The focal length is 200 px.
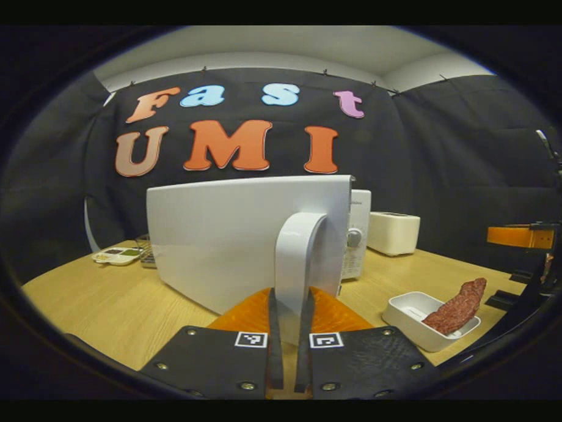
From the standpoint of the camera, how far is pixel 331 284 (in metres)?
0.141

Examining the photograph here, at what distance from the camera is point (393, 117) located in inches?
41.73

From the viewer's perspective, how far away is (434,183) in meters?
0.860

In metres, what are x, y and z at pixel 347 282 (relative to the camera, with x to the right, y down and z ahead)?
(0.140, 0.170, 0.367)

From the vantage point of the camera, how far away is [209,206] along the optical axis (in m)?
0.198

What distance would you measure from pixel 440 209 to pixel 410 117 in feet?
2.526

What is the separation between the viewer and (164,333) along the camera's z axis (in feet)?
0.605

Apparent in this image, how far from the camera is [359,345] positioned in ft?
0.192

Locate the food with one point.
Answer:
(457, 308)

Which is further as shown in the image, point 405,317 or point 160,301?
point 160,301

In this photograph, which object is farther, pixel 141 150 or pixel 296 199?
pixel 141 150

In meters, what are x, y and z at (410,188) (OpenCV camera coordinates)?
(0.800, -0.164, 1.016)

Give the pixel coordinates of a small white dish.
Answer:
(412,313)

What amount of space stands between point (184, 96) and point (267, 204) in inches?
45.00

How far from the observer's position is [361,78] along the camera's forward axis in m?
1.202

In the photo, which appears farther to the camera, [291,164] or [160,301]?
[291,164]

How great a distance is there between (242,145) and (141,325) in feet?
2.758

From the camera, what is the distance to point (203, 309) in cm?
26.5

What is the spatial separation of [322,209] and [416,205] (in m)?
1.097

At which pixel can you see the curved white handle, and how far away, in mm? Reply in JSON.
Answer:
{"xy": [299, 261], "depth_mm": 119}
